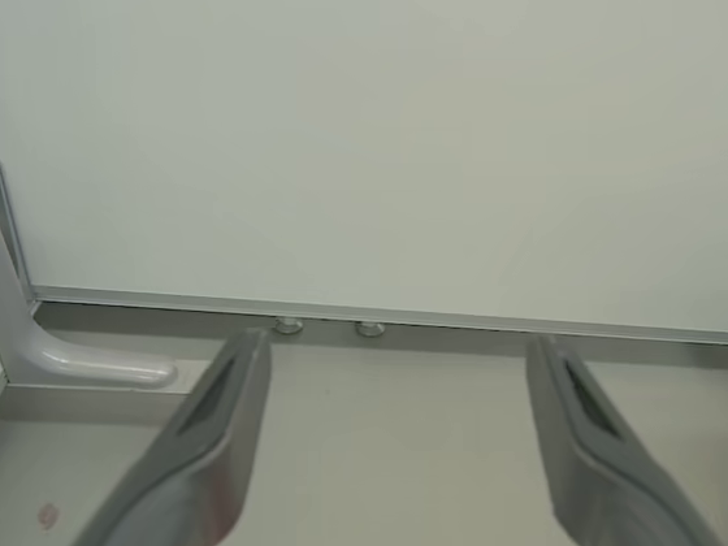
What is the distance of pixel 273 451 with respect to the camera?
0.653 m

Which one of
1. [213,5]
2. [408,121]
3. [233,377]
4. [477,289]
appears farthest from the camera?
[477,289]

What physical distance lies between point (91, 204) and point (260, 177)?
0.174 metres

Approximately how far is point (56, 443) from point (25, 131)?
307 millimetres

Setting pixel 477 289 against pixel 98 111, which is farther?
pixel 477 289

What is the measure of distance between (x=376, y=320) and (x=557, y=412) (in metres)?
0.669

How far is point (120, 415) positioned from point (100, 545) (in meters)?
0.658

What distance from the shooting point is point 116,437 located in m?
0.647

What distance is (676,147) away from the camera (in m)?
0.649

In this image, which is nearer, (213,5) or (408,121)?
(213,5)

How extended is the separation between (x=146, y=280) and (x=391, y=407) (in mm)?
312

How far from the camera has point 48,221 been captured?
0.655 metres

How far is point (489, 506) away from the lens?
2.062 ft

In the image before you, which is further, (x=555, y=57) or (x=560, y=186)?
(x=560, y=186)

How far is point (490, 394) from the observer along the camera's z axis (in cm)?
76.4

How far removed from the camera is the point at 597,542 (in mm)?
75

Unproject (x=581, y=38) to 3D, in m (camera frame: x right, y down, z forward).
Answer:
(0.200, -0.214, 0.582)

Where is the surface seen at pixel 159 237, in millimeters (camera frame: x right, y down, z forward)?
(-214, -38, 674)

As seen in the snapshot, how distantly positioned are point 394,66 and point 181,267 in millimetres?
311

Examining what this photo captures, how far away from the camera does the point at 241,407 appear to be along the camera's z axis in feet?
0.288

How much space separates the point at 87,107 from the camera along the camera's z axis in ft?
1.940

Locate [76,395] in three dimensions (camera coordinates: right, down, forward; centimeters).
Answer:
(-31.2, 13.3, 68.4)

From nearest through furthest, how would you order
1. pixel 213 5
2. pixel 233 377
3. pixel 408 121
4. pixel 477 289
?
pixel 233 377 → pixel 213 5 → pixel 408 121 → pixel 477 289
